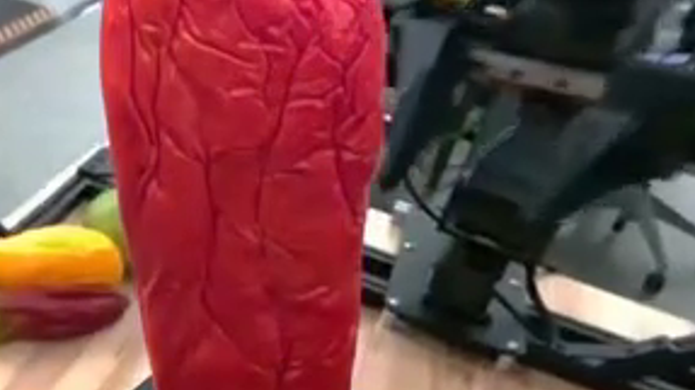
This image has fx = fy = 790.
the spot at (664, 136) distance from viewpoint: 0.38 metres.
Euclidean distance the spot at (533, 359) to the spot at (107, 180): 0.43 metres.
dist the spot at (664, 136) to the spot at (306, 354): 0.34 metres.
